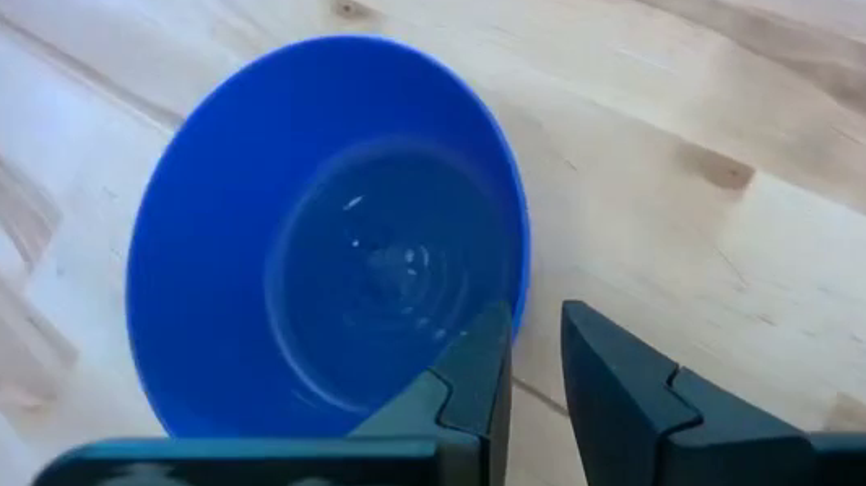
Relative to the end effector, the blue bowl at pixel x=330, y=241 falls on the left.
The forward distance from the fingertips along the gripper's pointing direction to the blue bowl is 6 centimetres.
